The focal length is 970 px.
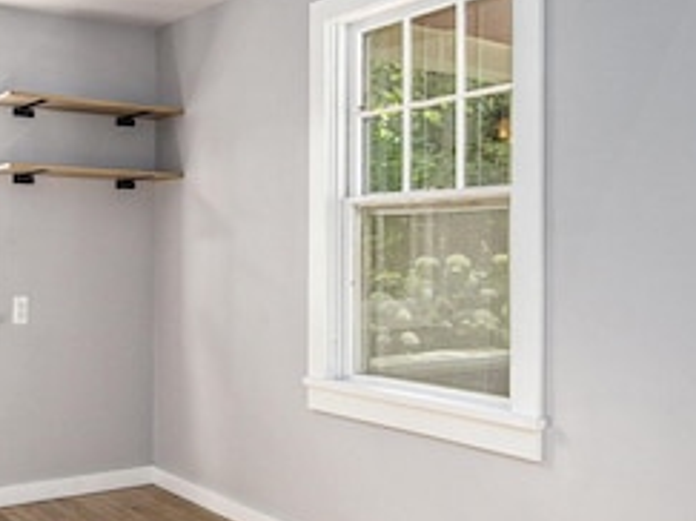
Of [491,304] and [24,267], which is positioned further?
[24,267]

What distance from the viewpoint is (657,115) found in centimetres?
284

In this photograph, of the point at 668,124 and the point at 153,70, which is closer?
the point at 668,124

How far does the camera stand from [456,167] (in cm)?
353

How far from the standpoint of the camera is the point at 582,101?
119 inches

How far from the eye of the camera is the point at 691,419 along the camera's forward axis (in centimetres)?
277

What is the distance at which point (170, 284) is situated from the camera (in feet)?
16.2

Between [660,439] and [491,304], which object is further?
[491,304]

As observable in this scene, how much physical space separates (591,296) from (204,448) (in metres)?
2.34

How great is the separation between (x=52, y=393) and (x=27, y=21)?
186 centimetres

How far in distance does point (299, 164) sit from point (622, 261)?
161 cm

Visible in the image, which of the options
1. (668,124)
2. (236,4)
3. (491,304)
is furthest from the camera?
(236,4)

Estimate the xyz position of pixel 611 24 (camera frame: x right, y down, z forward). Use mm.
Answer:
(742, -682, 2955)

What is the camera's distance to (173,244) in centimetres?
492

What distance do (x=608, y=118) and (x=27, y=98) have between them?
2.61m

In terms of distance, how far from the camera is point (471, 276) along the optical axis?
3.49 metres

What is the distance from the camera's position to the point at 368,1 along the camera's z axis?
12.4 feet

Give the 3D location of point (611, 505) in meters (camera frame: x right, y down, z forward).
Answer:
(0.75, 0.71, 2.95)

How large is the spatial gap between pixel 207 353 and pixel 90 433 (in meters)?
0.78

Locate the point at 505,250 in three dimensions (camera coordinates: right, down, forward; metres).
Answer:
(0.51, -0.03, 3.37)

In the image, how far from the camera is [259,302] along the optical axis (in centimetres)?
436

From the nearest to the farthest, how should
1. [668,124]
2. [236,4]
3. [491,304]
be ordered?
1. [668,124]
2. [491,304]
3. [236,4]

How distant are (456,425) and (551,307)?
558 mm
